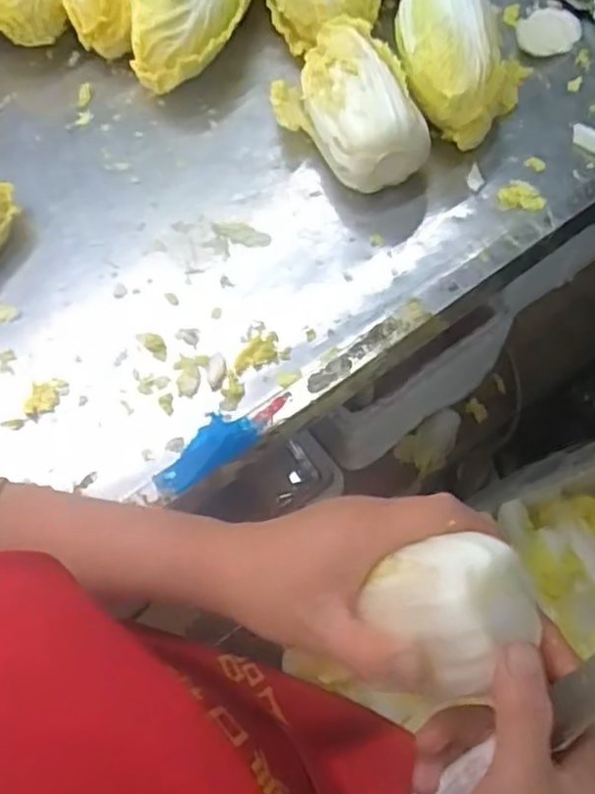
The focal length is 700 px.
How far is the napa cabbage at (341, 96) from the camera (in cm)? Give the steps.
Edges: (304, 56), (421, 169)
Real size ≈ 12.7 cm
Apparent size = √((421 - 304)² + (169 - 56)²) = 163 px
Depth = focal length × real size / apparent size = 700 × 12.7 / 163 = 54.5 cm
